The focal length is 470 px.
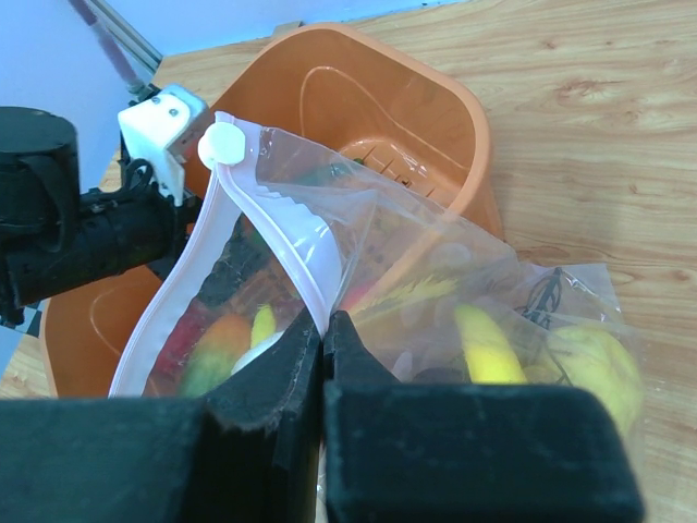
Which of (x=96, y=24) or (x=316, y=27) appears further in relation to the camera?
(x=96, y=24)

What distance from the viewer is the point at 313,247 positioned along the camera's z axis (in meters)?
0.133

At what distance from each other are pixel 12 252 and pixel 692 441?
448mm

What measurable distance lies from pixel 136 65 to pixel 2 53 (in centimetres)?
23.1

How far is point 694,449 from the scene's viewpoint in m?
0.309

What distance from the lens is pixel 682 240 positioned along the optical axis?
361mm

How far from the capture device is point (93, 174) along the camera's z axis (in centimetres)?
83.8

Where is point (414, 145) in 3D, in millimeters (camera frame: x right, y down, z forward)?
(66, -116, 468)

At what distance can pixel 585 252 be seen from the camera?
39.1 centimetres

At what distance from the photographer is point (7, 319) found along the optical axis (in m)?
0.295

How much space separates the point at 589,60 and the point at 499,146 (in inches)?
4.81

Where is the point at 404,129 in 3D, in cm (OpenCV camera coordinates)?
(5.6, -13.2, 46.4)

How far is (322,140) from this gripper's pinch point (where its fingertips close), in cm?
42.2

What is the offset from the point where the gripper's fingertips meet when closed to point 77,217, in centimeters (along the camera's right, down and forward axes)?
(-16.0, -4.4, 13.5)

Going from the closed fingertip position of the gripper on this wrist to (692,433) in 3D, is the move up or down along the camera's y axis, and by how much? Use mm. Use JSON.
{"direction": "down", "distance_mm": 98}

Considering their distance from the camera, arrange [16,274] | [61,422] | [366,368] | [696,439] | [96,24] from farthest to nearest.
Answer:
[96,24] > [696,439] > [16,274] > [366,368] > [61,422]

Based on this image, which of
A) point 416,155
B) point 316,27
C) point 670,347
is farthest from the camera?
point 416,155

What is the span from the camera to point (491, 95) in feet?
1.635

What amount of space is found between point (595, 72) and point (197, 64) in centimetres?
64.8

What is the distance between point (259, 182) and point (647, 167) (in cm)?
37.5

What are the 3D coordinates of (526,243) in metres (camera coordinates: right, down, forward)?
(0.159, -0.016, 0.417)

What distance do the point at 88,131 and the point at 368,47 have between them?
670 millimetres

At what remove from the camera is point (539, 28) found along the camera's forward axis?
1.658ft

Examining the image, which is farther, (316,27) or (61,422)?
(316,27)

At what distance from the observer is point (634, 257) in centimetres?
37.2

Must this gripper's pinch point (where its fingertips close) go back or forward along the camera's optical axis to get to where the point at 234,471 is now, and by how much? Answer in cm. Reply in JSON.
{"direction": "back", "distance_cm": 10.1}

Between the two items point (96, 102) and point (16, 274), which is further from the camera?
point (96, 102)
